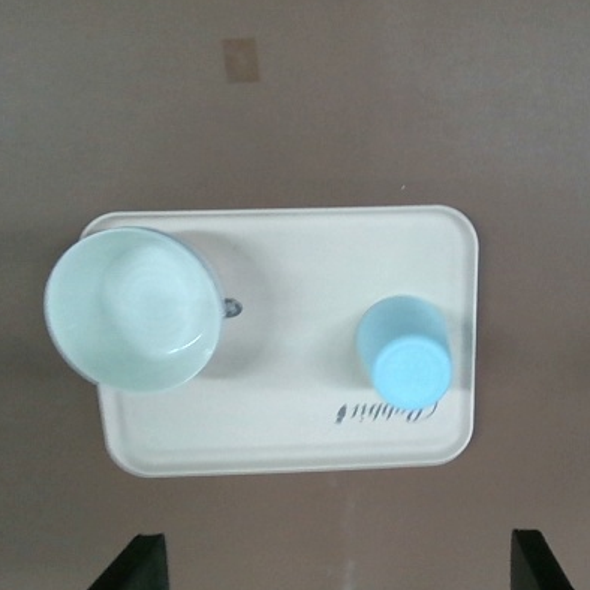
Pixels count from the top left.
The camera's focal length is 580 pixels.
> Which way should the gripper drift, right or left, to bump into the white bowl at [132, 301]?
left
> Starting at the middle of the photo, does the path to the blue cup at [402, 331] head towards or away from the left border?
away from
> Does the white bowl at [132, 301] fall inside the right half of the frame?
no
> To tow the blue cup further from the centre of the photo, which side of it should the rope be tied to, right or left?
right
